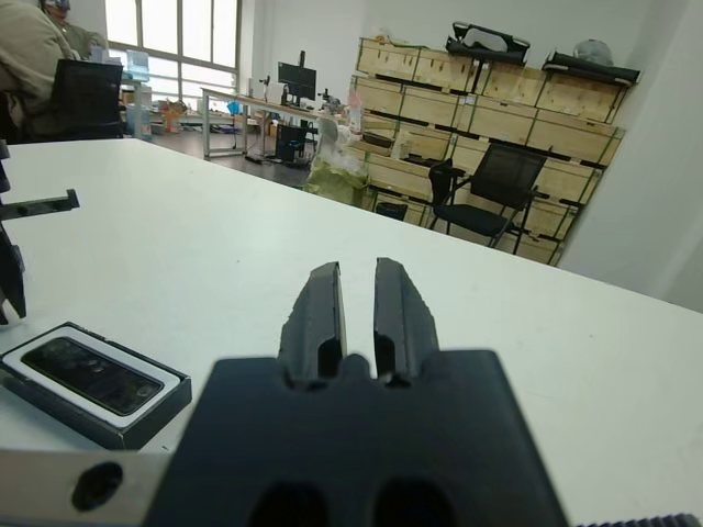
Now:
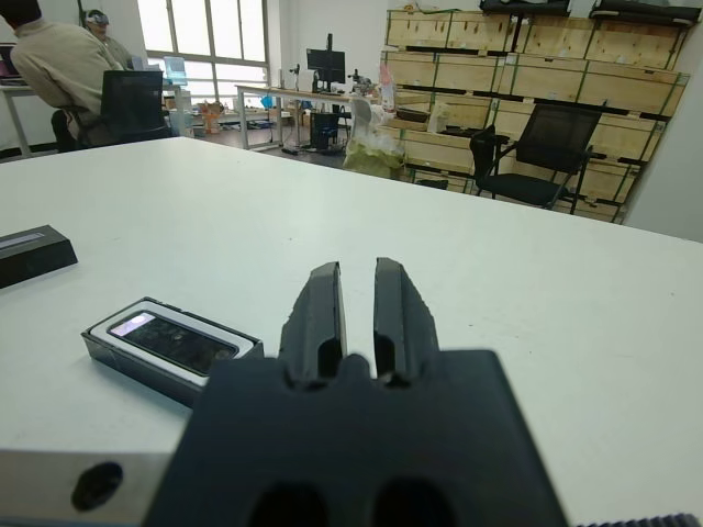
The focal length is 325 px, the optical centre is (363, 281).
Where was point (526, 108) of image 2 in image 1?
[481, 146]
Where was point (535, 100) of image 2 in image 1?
[490, 139]
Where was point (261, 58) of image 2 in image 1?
[231, 64]
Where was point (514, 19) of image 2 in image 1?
[476, 62]
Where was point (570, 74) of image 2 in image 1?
[522, 119]
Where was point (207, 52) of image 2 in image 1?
[174, 50]
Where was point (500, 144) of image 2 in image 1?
[456, 176]
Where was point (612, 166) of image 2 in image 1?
[553, 205]
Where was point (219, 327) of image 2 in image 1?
[144, 360]
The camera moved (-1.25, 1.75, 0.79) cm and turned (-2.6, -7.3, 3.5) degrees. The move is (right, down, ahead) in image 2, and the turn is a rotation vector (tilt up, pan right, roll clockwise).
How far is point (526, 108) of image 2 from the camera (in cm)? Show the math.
Match in image 1: (481, 146)
Lens distortion: small
With the camera's turn undone = (481, 146) rotated by (2.6, 7.3, -3.5) degrees = (524, 111)
Disparity in y = 111 - 108 = 3 px, too small to triangulate
Depth by eye: about 235.4 cm
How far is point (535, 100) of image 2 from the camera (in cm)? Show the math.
Match in image 1: (490, 139)
Lens distortion: small
With the camera's turn undone = (490, 139) rotated by (2.6, 7.3, -3.5) degrees = (534, 102)
Disparity in y = 102 - 100 = 2 px, too small to triangulate
Depth by eye: about 233.0 cm
